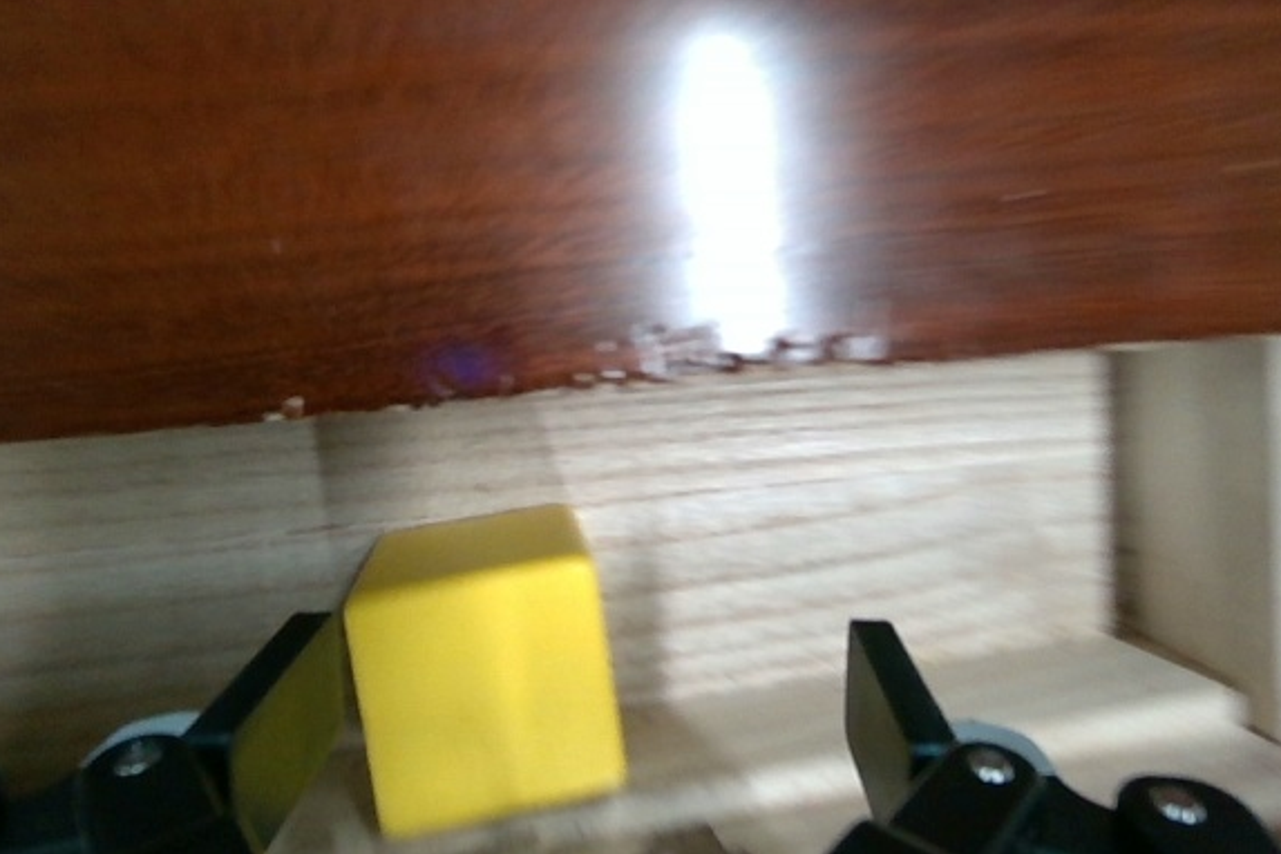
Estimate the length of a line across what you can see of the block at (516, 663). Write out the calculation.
Real size ~ 5.0 cm
Endpoints: (357, 692), (608, 647)
Size in pixels = sqrt((608 - 357)**2 + (692 - 647)**2) = 255 px
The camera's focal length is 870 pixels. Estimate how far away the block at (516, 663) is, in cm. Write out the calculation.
Depth = focal length * real size / size in pixels = 870 * 5.0 / 255 = 17.1 cm
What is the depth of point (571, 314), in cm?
13.9
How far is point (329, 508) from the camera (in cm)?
21.7
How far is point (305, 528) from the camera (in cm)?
21.5
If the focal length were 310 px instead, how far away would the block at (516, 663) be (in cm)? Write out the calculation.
Depth = focal length * real size / size in pixels = 310 * 5.0 / 255 = 6.1 cm
